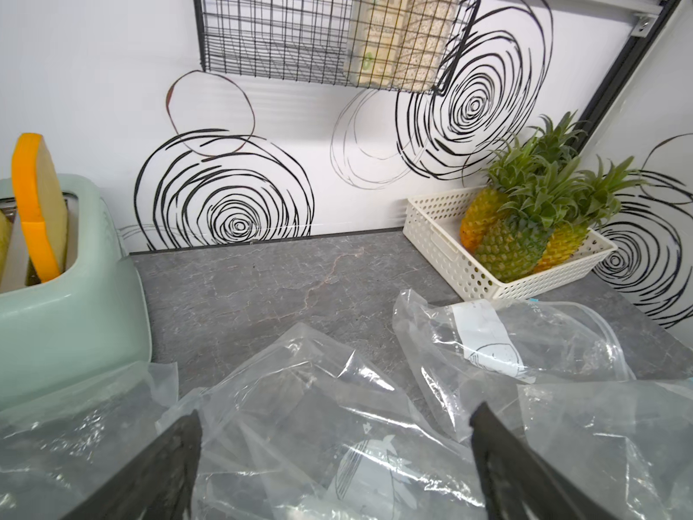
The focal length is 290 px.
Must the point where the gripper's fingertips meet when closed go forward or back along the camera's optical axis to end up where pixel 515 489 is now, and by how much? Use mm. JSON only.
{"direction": "back", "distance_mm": 21}

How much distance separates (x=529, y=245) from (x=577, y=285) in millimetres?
231

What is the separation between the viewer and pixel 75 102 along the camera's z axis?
364 mm

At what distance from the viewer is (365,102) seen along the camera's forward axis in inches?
19.81

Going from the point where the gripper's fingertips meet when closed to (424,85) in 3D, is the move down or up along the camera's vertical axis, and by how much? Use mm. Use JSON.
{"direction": "up", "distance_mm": 233}

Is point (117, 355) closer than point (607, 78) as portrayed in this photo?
Yes

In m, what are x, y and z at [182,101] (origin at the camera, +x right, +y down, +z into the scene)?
(-0.236, -0.212, 0.406)

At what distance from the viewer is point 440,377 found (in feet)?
1.16

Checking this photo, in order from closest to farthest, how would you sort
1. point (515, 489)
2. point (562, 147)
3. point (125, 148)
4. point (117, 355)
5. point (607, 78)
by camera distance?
1. point (515, 489)
2. point (117, 355)
3. point (125, 148)
4. point (562, 147)
5. point (607, 78)

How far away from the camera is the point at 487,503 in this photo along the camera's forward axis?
86 mm

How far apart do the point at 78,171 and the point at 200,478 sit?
0.43 meters

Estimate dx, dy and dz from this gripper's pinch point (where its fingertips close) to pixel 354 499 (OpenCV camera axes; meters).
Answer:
(0.011, 0.172, 0.192)

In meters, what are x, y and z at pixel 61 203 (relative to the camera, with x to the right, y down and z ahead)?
(-0.278, -0.052, 0.270)

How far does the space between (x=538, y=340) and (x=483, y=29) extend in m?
0.47

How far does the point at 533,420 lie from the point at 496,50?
1.806 feet

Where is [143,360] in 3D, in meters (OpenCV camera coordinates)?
(-0.236, 0.109, 0.324)

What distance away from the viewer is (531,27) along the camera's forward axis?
51.9cm

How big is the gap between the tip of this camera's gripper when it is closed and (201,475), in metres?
0.27

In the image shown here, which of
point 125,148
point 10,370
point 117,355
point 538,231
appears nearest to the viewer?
point 10,370

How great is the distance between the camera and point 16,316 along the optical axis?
20.9cm

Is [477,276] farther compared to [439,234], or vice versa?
[439,234]

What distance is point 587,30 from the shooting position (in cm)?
55.9

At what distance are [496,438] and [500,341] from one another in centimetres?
37.5

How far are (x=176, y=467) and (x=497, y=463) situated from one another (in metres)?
0.09

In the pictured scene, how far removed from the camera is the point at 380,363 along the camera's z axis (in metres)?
0.41

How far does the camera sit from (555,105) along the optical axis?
64.5cm

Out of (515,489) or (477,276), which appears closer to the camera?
(515,489)
